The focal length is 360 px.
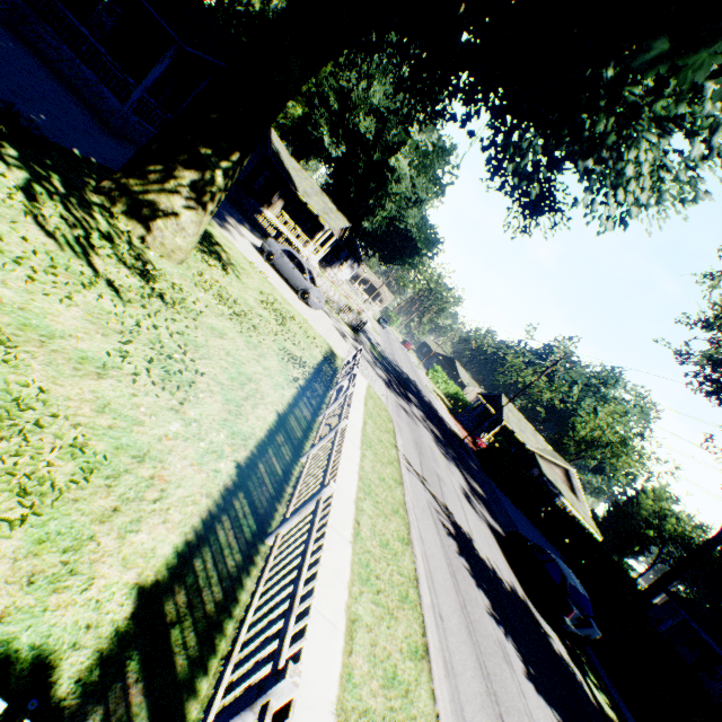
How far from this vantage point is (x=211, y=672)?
3.38 metres

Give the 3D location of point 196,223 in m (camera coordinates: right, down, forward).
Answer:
(-4.44, -3.71, 9.77)

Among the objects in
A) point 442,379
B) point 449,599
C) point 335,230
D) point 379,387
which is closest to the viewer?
point 449,599

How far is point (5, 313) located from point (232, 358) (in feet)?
14.2

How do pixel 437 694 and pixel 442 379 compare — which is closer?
pixel 437 694

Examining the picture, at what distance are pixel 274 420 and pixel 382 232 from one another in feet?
144

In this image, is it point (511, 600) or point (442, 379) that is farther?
point (442, 379)

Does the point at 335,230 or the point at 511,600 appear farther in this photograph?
the point at 335,230

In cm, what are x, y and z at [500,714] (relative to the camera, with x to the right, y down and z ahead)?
(255, 648, 662)

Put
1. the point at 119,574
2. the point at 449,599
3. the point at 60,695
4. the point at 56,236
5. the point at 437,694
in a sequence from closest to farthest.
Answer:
the point at 60,695 < the point at 119,574 < the point at 437,694 < the point at 56,236 < the point at 449,599

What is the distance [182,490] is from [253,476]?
4.73 feet

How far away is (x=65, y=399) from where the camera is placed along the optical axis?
4238mm

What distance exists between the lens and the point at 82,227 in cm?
741

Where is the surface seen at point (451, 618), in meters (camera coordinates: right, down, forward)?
(1.96, 5.57, 7.80)

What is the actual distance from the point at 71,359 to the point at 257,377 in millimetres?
4317

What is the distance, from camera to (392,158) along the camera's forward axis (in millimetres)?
38594

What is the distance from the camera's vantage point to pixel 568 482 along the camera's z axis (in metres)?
44.7

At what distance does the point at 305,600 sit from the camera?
10.6ft

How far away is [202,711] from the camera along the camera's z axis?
309cm

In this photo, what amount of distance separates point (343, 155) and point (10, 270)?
150 feet

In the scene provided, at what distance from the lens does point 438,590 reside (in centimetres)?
826

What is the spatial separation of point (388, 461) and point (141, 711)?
369 inches

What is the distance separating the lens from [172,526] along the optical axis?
13.6 feet
